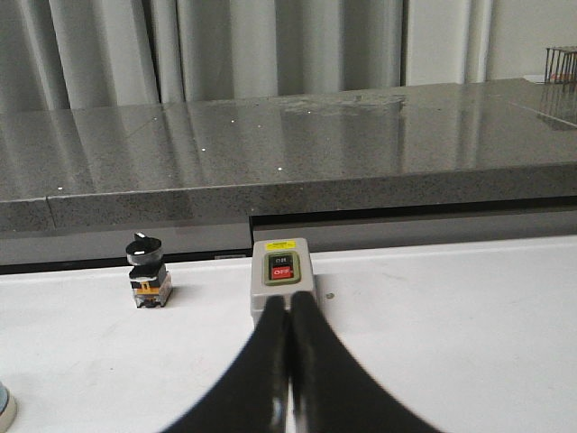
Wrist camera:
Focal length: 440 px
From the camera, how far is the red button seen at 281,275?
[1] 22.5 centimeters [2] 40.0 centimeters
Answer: 2
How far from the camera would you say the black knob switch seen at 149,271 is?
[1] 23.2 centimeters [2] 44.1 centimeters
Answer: 2
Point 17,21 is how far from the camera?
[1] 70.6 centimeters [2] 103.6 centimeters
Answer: 2
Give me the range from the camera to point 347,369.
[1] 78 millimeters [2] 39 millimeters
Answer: 1
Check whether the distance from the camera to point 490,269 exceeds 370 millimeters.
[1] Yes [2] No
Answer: 1
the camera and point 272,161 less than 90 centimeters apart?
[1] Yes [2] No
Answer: 1
